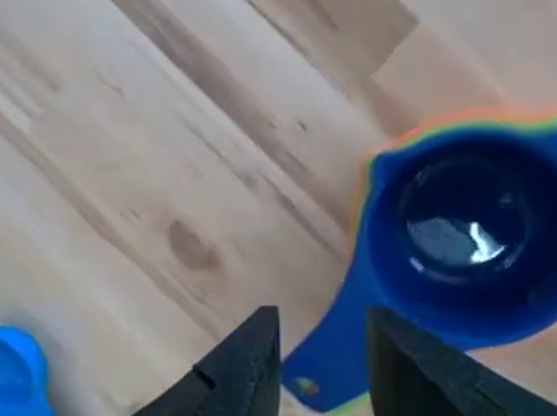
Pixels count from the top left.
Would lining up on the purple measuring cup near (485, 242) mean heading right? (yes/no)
yes
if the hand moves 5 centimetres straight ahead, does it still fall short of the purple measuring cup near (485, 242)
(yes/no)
yes
